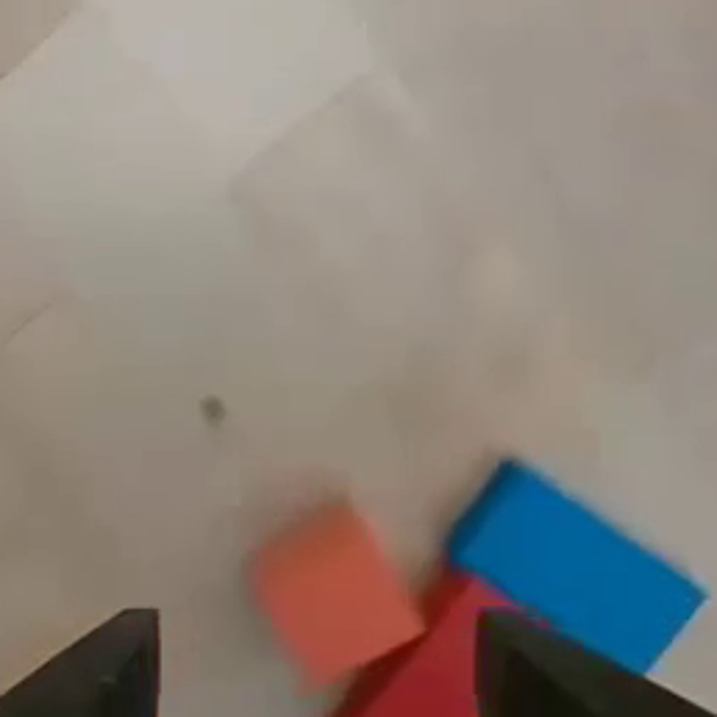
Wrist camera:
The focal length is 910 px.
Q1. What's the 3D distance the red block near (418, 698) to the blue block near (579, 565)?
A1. 52 millimetres

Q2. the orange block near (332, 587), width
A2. 31 millimetres

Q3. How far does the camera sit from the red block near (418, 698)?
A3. 230 millimetres

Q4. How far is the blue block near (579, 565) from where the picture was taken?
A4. 222 millimetres

